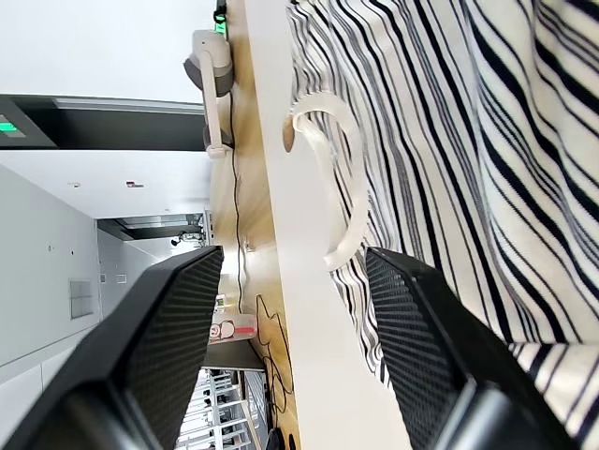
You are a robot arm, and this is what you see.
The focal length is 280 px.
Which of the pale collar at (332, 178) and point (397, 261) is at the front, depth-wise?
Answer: point (397, 261)
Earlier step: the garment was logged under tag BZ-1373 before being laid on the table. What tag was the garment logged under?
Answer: BZ-1373
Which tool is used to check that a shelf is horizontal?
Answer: A spirit level
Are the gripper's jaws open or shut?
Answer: Open
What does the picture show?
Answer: A black ribbed gripper hovers over a striped garment with a pale collar on a white table, with a room visible beyond.
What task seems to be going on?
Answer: Handling a garment, perhaps folding it
